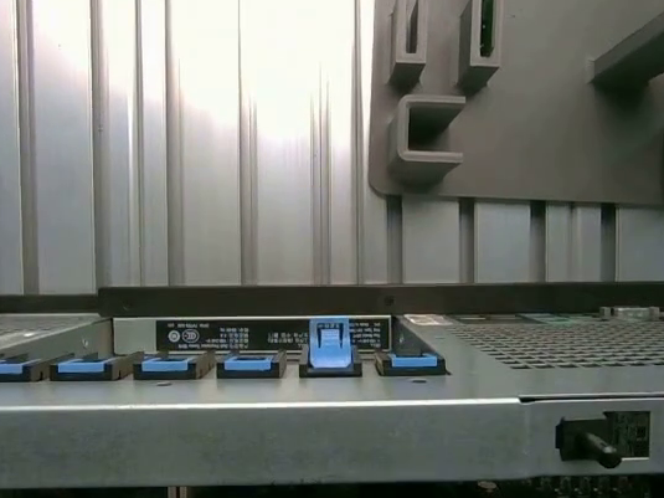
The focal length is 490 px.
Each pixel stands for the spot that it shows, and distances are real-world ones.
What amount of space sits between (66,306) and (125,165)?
82 mm

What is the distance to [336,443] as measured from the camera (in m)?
0.096

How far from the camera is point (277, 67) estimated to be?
0.881 ft

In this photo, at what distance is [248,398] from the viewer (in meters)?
0.102

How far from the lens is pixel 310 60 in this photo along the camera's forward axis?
269mm

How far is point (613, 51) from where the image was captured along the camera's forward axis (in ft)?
0.809

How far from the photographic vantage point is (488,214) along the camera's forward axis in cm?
26.7

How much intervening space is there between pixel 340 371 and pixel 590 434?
0.183ft

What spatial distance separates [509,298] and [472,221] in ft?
0.153

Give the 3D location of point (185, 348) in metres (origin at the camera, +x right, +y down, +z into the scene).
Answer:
(-0.075, 0.051, 0.249)

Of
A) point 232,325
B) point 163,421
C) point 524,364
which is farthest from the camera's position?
point 232,325

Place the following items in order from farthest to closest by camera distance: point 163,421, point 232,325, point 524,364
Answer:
point 232,325
point 524,364
point 163,421

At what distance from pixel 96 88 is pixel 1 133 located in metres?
0.056

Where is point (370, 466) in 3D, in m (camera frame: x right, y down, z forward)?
(0.008, 0.044, 0.096)

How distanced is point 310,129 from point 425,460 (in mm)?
204

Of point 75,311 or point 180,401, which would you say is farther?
point 75,311

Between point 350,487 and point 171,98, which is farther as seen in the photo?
point 171,98

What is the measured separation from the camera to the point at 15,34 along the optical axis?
266mm

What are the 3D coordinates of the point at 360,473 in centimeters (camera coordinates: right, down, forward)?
(0.6, 4.5, 9.6)

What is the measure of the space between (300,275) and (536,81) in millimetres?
165

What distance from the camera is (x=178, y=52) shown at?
0.267 m

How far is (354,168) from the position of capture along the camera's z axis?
26.7 centimetres

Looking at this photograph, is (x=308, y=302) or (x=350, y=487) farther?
(x=308, y=302)
